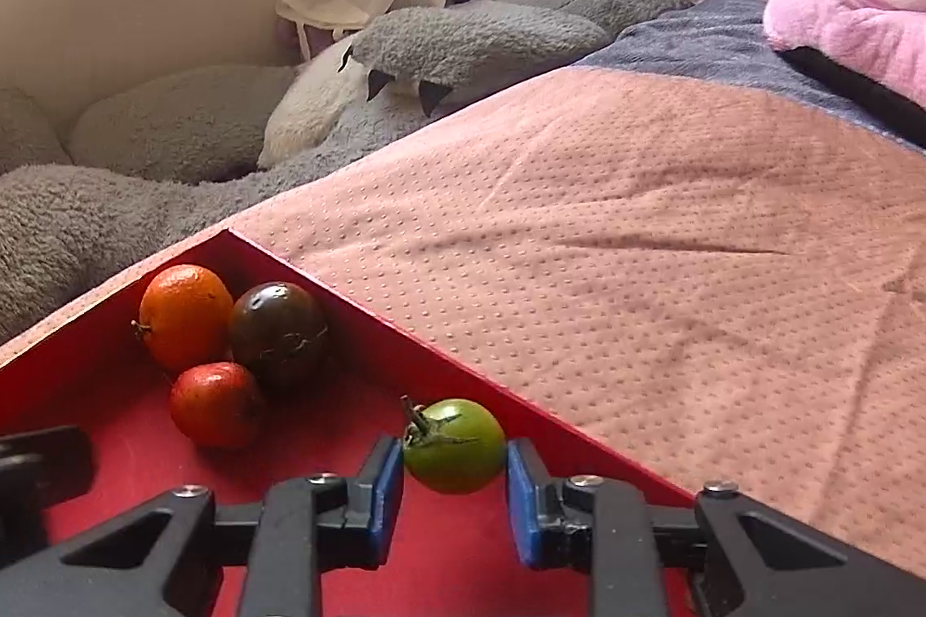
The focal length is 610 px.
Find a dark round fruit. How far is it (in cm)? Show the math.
Position in the image: (276, 323)
Opposite edges: (278, 282), (278, 388)
Apparent size = 388 - 282 = 106 px
Real size: about 3.7 cm
Distance = focal length * real size / apparent size = 610 * 3.7 / 106 = 21.3 cm
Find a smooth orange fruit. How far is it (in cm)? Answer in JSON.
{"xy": [186, 304], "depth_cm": 20.5}
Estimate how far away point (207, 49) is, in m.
1.013
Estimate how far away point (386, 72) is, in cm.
72.5
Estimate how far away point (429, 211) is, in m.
0.292
